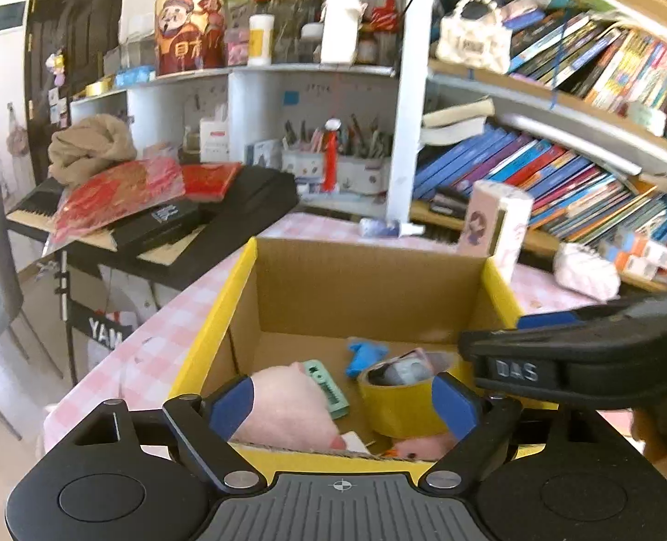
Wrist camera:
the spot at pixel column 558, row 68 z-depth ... 45.5 centimeters
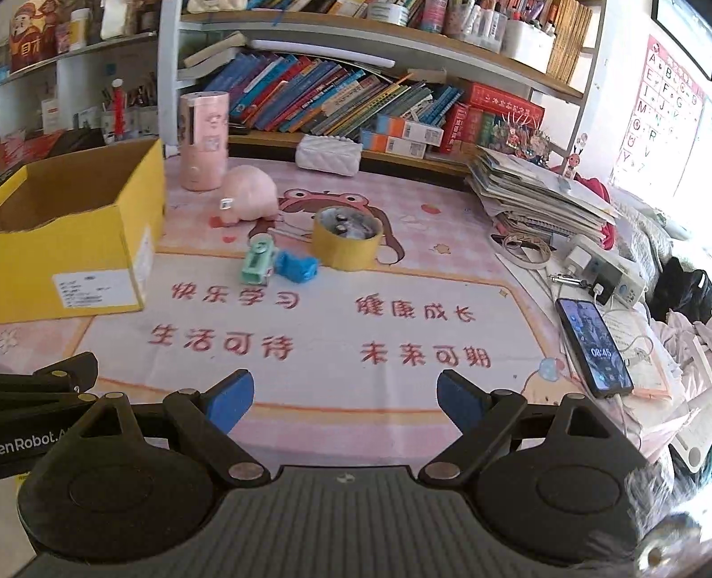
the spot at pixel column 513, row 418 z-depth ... 7.4 centimeters
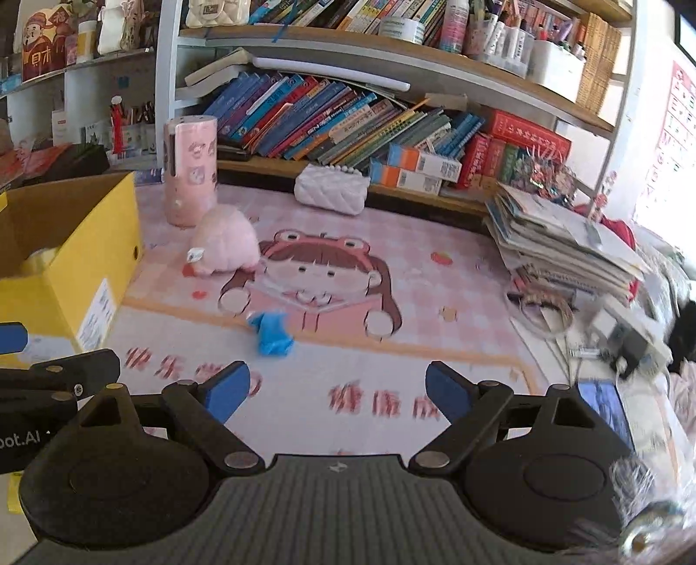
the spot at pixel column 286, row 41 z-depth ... 53.1 centimeters
